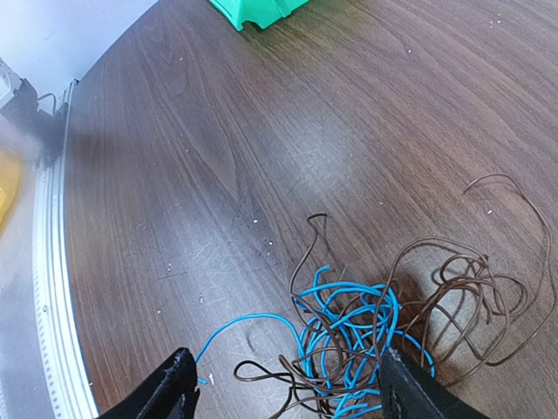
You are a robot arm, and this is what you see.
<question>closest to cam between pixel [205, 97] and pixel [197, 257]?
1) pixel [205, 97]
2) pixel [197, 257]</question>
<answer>2</answer>
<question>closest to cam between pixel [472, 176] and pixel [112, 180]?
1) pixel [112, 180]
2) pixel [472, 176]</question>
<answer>2</answer>
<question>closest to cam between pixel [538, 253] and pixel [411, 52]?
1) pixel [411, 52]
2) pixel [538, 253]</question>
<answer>2</answer>
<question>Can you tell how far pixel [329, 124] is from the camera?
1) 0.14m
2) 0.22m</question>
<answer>2</answer>
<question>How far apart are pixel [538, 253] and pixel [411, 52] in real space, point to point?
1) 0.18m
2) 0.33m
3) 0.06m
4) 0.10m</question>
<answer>1</answer>
